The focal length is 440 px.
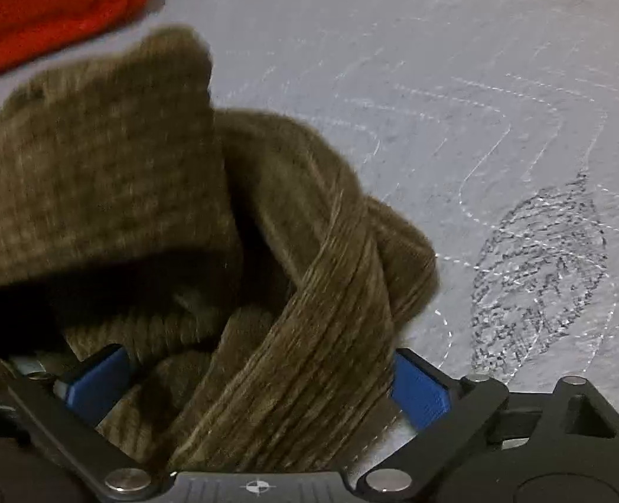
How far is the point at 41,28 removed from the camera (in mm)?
524

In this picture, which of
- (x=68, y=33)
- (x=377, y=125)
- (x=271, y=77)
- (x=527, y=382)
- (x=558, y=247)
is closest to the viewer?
(x=527, y=382)

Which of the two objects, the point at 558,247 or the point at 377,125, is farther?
the point at 377,125

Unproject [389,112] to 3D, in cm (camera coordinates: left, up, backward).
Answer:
(-6.2, 10.4, -31.9)

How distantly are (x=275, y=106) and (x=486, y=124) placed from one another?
166 millimetres

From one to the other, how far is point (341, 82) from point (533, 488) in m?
0.350

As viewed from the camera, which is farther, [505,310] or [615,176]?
[615,176]

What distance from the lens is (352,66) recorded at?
14.69 inches

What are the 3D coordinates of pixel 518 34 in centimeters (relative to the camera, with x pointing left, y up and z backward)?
(-22.8, 22.6, -39.2)

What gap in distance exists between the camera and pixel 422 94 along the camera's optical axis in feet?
1.083

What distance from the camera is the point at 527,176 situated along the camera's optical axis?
25.9 cm

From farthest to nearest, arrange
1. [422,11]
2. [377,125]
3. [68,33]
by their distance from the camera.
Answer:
[68,33], [422,11], [377,125]

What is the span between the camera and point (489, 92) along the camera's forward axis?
325 millimetres

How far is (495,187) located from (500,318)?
93 mm

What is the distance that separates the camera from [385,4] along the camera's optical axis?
1.543ft

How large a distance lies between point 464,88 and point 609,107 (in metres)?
0.135

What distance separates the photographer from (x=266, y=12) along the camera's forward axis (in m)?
0.496

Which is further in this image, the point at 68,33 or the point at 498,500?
the point at 68,33

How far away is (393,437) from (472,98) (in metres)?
0.268

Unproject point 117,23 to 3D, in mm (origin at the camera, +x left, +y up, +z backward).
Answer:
(293, 362, -584)

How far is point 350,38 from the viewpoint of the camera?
1.357ft

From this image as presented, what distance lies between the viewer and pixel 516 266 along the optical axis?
0.218m

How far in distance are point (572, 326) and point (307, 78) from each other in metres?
0.290
